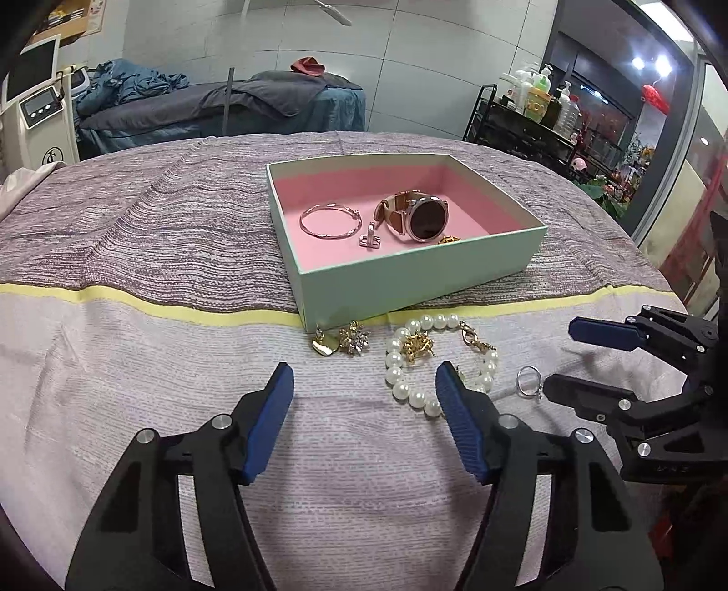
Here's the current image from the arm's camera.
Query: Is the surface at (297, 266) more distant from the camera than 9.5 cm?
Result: yes
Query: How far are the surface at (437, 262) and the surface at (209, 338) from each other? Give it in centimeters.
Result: 14.1 cm
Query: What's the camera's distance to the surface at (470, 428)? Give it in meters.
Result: 0.074 m
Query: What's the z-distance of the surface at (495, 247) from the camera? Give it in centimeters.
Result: 17.4 cm
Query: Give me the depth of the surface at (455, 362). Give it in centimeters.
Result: 15.5 cm
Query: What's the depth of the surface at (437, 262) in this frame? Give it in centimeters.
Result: 16.1 cm
